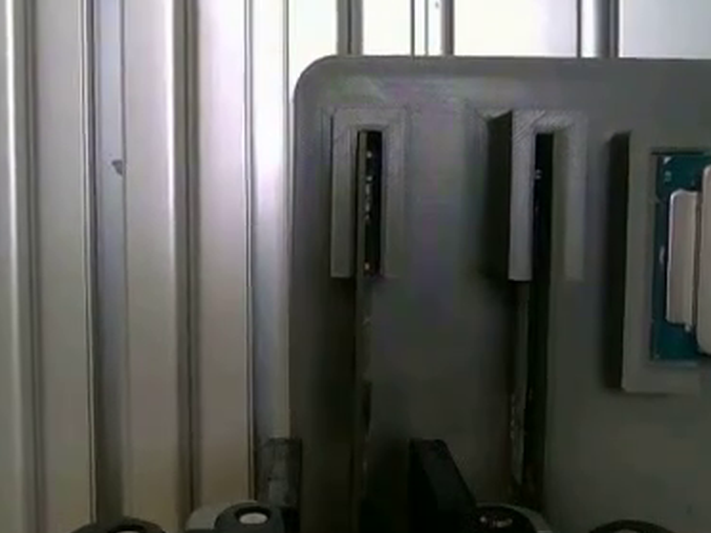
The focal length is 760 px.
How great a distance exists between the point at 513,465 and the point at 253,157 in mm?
95

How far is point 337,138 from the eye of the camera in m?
0.150

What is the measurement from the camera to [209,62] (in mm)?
180

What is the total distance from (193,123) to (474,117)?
6.7 cm

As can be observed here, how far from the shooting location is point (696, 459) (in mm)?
183

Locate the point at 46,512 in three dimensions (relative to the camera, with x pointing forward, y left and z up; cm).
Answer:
(18.7, 7.8, -6.2)

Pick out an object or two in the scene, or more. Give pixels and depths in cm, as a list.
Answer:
- ram (362, 342): 17.1 cm

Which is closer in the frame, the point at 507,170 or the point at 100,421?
the point at 507,170

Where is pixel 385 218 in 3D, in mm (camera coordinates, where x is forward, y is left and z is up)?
(153, -6, 10)

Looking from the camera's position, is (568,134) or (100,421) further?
(100,421)

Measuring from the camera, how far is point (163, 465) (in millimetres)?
187

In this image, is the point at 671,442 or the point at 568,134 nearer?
the point at 568,134

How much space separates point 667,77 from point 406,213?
6.8 cm

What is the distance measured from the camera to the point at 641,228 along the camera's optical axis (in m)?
0.167

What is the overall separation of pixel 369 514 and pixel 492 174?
0.084 m

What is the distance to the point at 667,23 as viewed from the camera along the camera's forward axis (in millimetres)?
182

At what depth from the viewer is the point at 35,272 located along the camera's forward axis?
0.183m

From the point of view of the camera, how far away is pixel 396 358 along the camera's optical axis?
0.585ft
